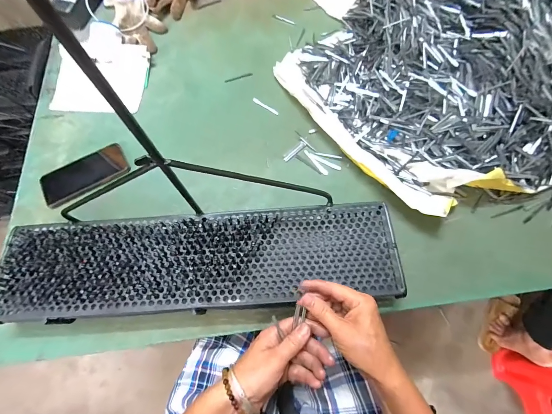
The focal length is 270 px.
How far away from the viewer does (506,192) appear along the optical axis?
493 mm

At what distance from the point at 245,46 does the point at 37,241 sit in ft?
1.946

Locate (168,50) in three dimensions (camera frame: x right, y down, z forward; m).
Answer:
(-0.266, -0.388, 0.666)

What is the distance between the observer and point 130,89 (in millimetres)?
613

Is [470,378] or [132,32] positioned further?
[470,378]

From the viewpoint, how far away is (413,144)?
1.704ft

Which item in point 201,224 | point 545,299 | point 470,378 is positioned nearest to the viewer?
point 201,224

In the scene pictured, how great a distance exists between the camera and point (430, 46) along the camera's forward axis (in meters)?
0.570

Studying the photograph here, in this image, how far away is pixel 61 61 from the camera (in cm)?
62.5

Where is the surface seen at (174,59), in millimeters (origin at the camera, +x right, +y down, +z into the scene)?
(-248, -363, 658)

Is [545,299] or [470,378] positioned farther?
[470,378]

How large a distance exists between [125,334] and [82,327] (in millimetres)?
70

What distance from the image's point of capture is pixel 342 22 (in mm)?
669

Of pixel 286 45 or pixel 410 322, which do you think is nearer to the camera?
pixel 286 45

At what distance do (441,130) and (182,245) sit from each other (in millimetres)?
516

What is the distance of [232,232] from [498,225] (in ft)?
1.572

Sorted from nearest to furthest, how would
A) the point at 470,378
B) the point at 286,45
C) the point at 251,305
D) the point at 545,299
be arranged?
the point at 251,305
the point at 286,45
the point at 545,299
the point at 470,378

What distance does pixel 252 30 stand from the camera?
68.1cm

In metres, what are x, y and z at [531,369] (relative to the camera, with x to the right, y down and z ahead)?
(0.819, 0.521, 0.859)

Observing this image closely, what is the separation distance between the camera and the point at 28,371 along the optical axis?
2.927 feet

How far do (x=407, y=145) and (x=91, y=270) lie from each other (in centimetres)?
58.2

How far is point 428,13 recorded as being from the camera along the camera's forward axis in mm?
570

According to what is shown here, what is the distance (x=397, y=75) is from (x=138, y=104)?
1.854 feet
